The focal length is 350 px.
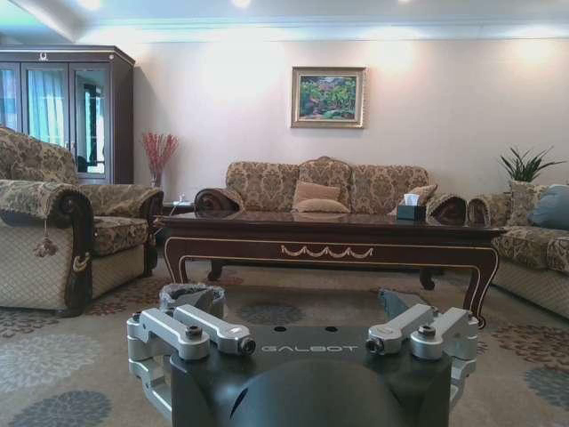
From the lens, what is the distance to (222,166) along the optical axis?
12.881ft

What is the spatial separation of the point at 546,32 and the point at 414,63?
1.350 m

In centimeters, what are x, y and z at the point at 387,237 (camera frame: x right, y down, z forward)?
(52.8, 10.4, 171.9)

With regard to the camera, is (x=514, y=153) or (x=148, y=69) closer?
(x=514, y=153)

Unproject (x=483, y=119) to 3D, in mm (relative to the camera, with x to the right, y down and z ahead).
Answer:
(2148, -1021, 3652)

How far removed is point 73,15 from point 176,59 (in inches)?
48.05

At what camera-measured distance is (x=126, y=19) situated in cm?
383.8

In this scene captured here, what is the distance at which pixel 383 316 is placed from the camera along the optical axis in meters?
1.882

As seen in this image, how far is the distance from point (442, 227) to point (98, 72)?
3.586 metres

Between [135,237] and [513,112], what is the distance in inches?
151.81

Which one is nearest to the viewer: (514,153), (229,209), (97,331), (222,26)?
(97,331)

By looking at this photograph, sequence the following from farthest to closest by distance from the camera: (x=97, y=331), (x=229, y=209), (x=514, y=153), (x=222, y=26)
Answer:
(x=222, y=26)
(x=514, y=153)
(x=229, y=209)
(x=97, y=331)

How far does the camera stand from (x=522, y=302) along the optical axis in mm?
2175

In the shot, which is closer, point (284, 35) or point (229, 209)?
point (229, 209)

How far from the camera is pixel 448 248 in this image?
1704 mm

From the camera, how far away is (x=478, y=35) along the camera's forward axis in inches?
142.42

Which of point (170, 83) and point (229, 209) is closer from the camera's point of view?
point (229, 209)

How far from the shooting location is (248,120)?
12.696ft

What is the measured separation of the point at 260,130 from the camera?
3.866 meters

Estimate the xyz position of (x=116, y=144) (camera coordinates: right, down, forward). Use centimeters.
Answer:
(-171.5, -75.2, 364.0)

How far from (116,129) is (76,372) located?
2.981 metres

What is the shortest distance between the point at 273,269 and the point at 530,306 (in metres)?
1.790

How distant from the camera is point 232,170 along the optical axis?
3624 millimetres
